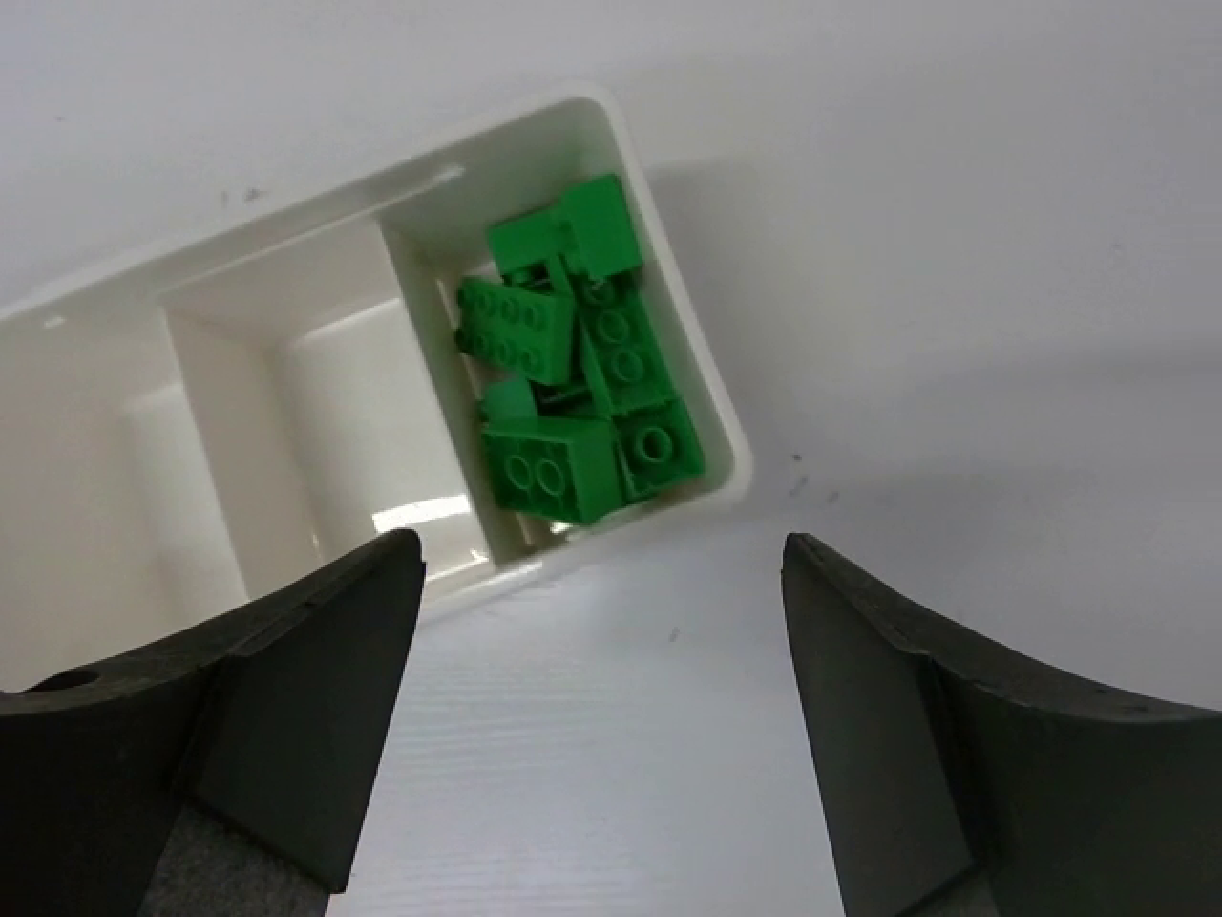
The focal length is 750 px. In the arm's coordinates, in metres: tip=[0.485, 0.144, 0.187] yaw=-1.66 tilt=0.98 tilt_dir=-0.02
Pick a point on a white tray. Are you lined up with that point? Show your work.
White tray: at (235, 402)
Spot straight below the gripper: (636, 543)
Offset right in the picture ≈ -0.163 m
Offset up in the picture ≈ 0.053 m
Picture right, in the arm's axes = (cos(yaw), sin(yaw)) = (cos(-1.66), sin(-1.66)) = (-0.089, -0.996)
Picture up, in the arm's axes = (-sin(yaw), cos(yaw)) = (0.996, -0.089)
Move = offset right × picture right + offset up × picture up = -0.163 × (-0.089, -0.996) + 0.053 × (0.996, -0.089) = (0.067, 0.158) m
Goal = tip + move = (0.485, 0.144) + (0.067, 0.158) = (0.552, 0.302) m
Length of the move = √(0.067² + 0.158²) = 0.172 m
Lined up (within 0.02 m)? 0.172 ≥ 0.02, so no
